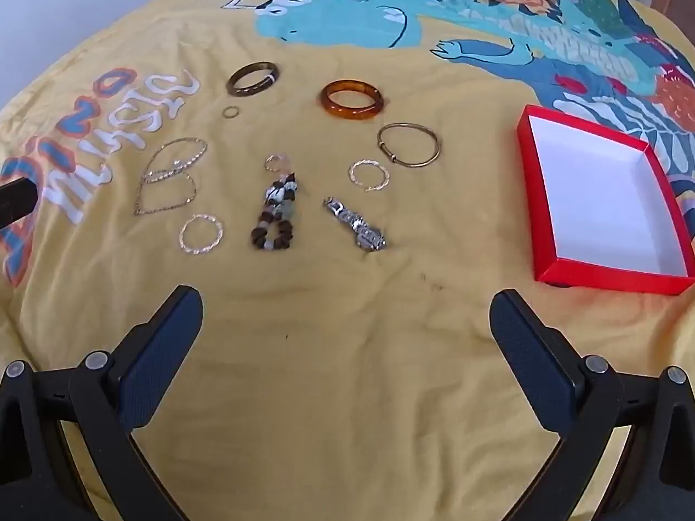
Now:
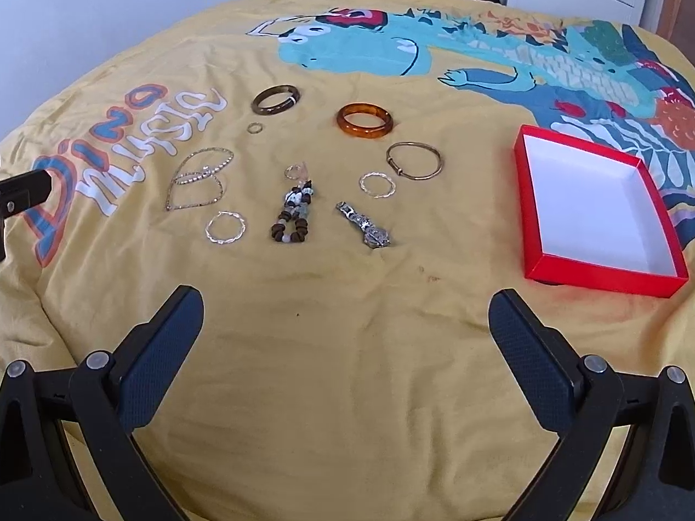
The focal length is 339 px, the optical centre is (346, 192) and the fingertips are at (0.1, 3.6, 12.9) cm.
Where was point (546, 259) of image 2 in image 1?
[560, 263]
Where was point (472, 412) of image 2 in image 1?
[482, 435]
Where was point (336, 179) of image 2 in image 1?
[322, 170]
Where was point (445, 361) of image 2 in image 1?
[453, 382]
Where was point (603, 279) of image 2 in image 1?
[614, 279]
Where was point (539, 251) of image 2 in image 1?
[553, 253]
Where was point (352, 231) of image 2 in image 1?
[343, 233]
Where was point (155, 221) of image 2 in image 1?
[125, 230]
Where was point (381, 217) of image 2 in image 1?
[375, 214]
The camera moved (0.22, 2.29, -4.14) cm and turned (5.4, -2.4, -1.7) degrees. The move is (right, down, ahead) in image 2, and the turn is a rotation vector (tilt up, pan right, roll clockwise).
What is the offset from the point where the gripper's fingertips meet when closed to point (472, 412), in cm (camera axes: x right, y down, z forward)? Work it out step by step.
Match in image 1: (482, 435)
Lens distortion: too large to triangulate
Depth ≈ 18.7 cm
Right of the camera ≈ 8.8 cm
Down from the camera ≈ 15.3 cm
From the fingertips = (right, down, depth) - fingertips = (8.8, 15.3, 18.7) - (0.1, 3.6, 12.9) = (8.7, 11.7, 5.8) cm
Between the fingers? no
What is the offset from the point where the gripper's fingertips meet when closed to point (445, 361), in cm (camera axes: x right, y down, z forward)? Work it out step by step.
Match in image 1: (453, 382)
Lens distortion: too large to triangulate
Depth ≈ 21.8 cm
Right of the camera ≈ 7.2 cm
Down from the camera ≈ 12.3 cm
From the fingertips = (right, down, depth) - fingertips = (7.2, 12.3, 21.8) - (0.1, 3.6, 12.9) = (7.1, 8.7, 8.9) cm
Between the fingers? no
